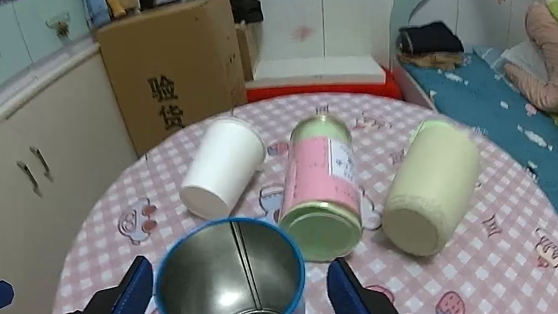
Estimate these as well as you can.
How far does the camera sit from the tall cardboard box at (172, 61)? 99.3 cm.
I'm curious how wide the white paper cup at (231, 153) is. 5.9 cm.
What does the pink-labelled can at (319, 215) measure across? 6.1 cm.
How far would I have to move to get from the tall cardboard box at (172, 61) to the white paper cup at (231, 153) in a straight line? 82.0 cm.
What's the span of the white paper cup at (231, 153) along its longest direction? 10.7 cm.
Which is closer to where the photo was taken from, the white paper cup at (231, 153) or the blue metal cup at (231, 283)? The blue metal cup.
